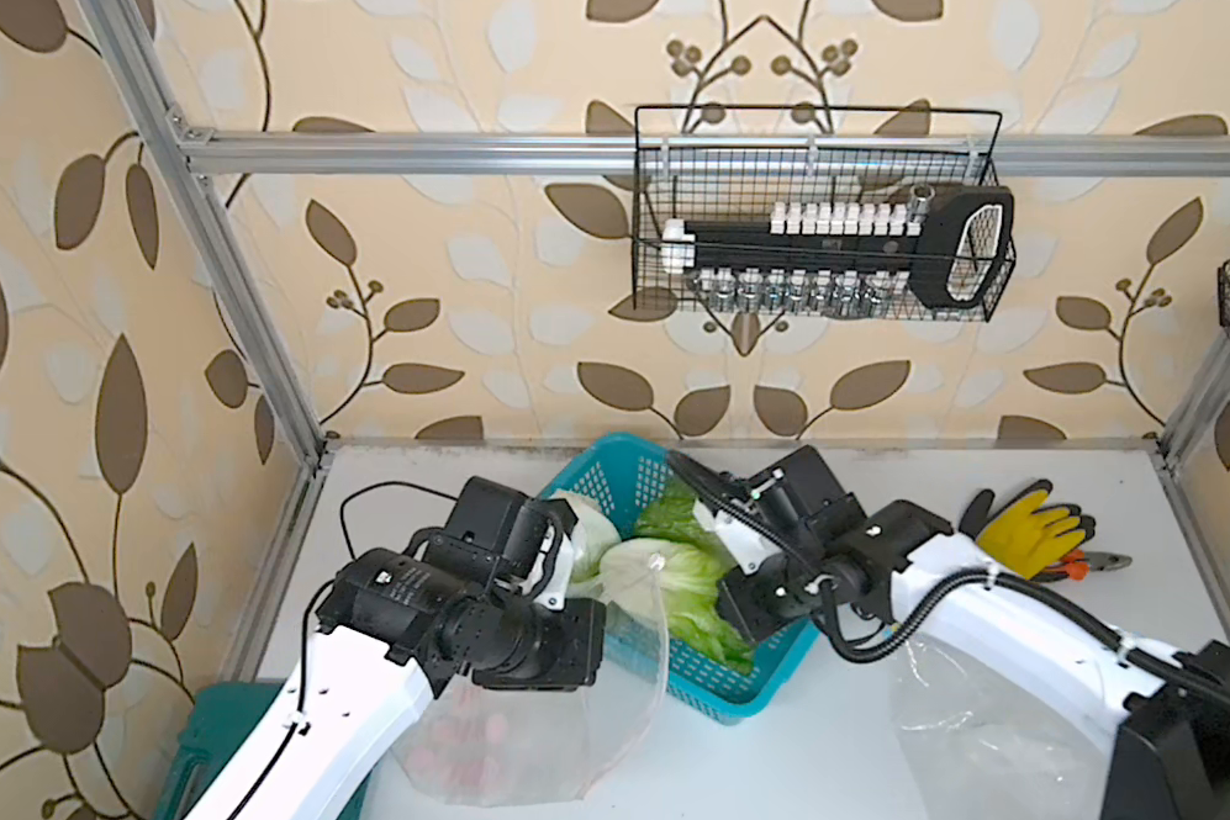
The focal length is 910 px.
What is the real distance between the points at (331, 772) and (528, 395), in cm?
81.8
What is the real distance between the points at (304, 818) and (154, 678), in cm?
60.4
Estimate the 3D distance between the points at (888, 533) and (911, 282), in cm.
34.5
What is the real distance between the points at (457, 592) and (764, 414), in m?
0.781
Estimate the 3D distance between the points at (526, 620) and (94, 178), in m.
0.639
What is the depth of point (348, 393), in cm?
121.7
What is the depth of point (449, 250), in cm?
104.1
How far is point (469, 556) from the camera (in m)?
0.572
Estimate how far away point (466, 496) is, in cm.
58.4
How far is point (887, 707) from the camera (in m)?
0.982
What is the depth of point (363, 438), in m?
1.276
